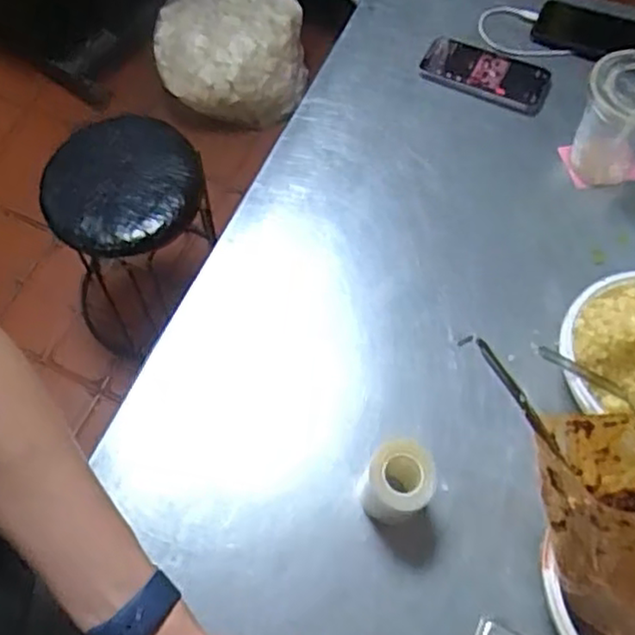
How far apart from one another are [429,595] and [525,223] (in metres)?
0.387

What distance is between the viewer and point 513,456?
0.654 meters

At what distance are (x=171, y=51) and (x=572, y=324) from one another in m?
1.253

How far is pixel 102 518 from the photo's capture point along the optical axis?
416 millimetres

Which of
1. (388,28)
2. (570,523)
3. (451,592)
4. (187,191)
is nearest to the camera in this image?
(570,523)

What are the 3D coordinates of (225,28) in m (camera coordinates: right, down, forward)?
(-0.220, -0.694, 1.592)

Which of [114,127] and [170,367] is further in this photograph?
[114,127]

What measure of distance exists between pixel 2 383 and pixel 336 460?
13.43 inches

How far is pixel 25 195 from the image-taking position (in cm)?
204.6

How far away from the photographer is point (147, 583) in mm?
417

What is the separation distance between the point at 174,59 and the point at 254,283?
1.099m

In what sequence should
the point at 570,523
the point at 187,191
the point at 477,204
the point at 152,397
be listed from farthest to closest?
the point at 187,191 > the point at 477,204 > the point at 152,397 > the point at 570,523

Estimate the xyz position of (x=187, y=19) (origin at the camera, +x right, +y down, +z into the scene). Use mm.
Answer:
(-311, -716, 1579)

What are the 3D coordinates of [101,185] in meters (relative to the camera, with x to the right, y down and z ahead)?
(-0.370, -0.225, 1.137)

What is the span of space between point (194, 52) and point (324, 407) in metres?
1.209

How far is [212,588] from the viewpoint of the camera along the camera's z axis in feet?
2.035

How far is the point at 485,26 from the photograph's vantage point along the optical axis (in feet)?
2.969

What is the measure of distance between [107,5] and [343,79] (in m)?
1.107

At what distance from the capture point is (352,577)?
0.619 metres

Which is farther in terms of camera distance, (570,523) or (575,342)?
(575,342)

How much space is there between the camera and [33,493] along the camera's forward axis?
1.297 ft

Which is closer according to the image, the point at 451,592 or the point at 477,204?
the point at 451,592

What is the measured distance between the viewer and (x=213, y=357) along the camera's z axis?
0.703 meters
